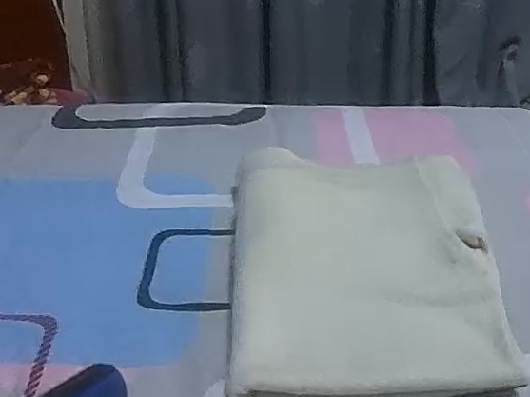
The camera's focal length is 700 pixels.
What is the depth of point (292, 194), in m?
0.52
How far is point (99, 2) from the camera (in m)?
1.51
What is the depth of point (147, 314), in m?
0.44
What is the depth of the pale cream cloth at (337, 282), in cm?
45.5
